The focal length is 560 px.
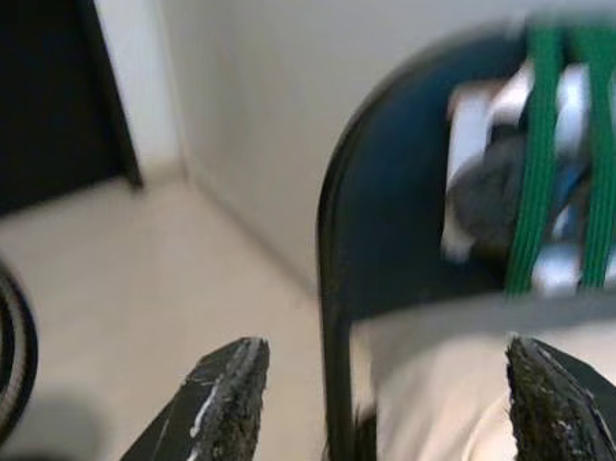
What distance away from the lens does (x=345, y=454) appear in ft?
1.370

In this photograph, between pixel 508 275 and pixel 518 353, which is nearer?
pixel 518 353

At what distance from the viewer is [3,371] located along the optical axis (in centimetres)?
59.5

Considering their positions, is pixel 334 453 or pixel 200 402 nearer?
pixel 200 402

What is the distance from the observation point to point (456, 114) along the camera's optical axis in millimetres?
336

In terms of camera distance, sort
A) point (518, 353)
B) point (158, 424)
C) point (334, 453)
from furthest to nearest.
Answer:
point (334, 453)
point (518, 353)
point (158, 424)

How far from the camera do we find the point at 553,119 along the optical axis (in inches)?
12.51

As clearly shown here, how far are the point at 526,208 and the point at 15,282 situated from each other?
1.754 ft

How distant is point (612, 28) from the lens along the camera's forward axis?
33.5 cm

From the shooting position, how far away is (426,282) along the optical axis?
0.374m

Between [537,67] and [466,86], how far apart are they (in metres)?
0.041

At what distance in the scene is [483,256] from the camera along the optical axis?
14.09 inches

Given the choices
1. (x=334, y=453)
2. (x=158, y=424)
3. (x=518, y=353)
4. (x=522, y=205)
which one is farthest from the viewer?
(x=334, y=453)

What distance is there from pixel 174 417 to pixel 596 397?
6.4 cm

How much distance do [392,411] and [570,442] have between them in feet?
1.253

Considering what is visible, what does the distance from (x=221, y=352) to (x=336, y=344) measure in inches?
11.93

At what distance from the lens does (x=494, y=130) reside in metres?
0.329

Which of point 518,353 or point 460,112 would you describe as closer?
point 518,353

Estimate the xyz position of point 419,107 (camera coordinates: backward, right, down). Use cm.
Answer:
(-34.5, 6.8, -7.5)

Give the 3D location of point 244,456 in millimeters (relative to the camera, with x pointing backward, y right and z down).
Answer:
(-95, -11, 39)

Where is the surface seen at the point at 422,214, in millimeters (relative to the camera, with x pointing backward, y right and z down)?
(-359, 73, -10)

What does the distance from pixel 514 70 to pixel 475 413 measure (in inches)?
8.73

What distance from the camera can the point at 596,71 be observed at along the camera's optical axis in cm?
32.3
